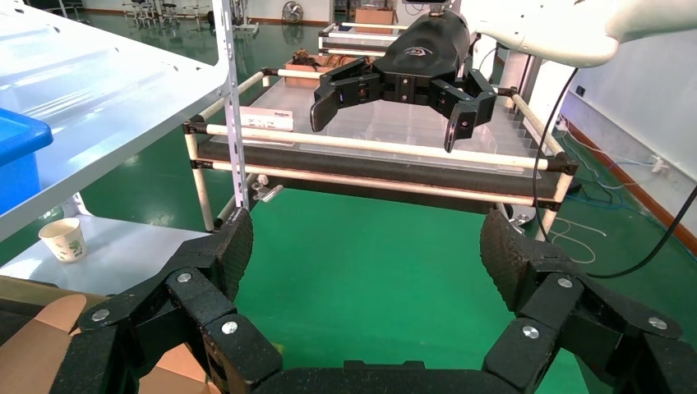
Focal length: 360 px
Whats the length of the paper cup
Give it in cm. No need to be exact. Digits only.
10
Report the depth value at the paper cup. Give it in cm. No need to be exact. Digits only.
76
